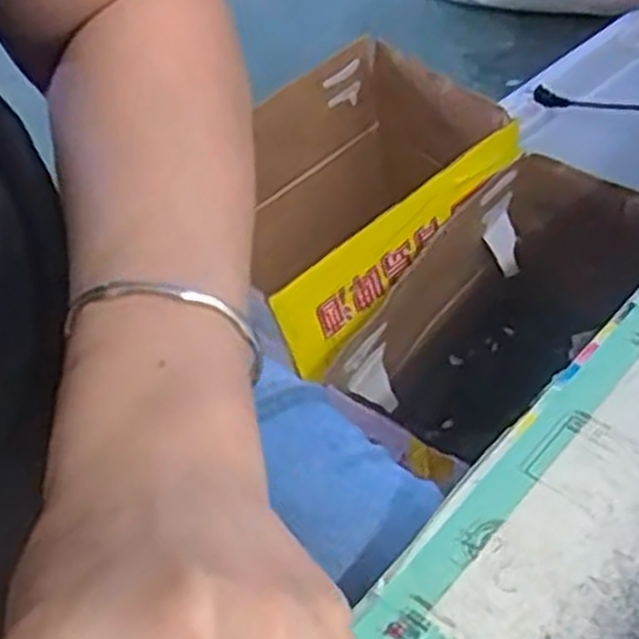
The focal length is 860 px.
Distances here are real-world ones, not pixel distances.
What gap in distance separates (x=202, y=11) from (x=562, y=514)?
0.21m

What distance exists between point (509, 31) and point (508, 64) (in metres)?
0.06

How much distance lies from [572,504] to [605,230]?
1.846 feet

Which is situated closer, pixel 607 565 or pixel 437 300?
pixel 607 565

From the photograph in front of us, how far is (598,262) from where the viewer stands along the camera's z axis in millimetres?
777

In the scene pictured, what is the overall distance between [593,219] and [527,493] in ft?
1.86

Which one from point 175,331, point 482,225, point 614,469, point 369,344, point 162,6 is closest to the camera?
point 175,331

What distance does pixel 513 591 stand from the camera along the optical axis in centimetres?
23.4

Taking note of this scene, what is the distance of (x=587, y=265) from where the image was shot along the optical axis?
2.579 feet

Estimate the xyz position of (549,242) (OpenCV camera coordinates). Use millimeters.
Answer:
(219, -73, 813)

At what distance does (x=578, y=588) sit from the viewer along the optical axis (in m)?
0.23

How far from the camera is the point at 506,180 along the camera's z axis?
79.7 centimetres

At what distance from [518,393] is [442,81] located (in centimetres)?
31.6

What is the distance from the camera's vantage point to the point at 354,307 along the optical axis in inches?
29.78

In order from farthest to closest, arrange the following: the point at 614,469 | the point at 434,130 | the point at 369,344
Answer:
the point at 434,130
the point at 369,344
the point at 614,469

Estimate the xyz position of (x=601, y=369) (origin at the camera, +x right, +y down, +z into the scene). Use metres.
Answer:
(0.094, 0.017, 0.281)

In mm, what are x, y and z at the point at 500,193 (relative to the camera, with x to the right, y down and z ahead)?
(166, -114, 793)

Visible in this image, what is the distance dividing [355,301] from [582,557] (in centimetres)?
53.0

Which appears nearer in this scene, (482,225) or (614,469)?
(614,469)

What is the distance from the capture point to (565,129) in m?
1.03

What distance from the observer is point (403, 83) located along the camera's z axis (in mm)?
920

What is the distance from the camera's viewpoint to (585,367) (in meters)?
0.28

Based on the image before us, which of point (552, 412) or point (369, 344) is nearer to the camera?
point (552, 412)
